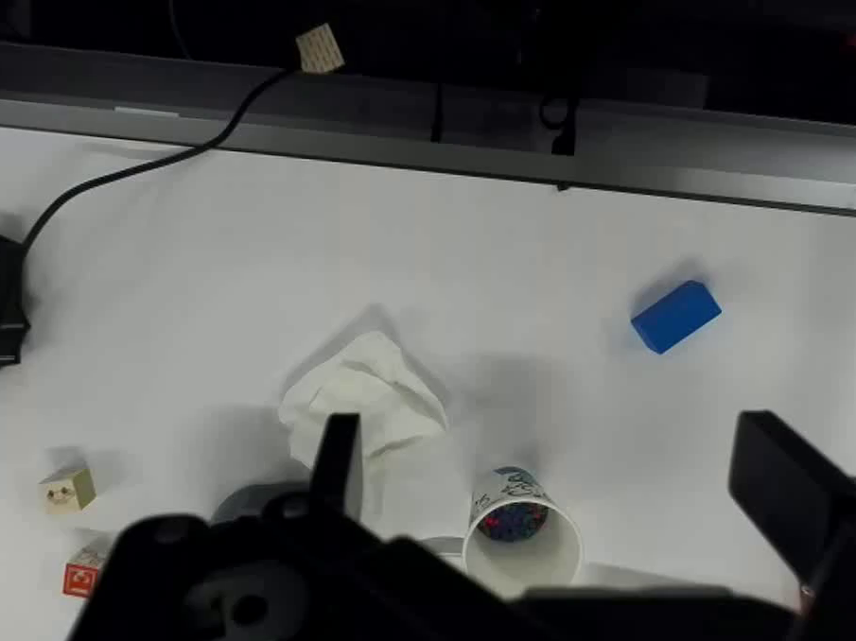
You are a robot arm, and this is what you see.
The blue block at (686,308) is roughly 3.8 cm across.
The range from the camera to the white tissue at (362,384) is 60.9 cm.
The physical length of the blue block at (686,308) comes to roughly 6.4 cm.
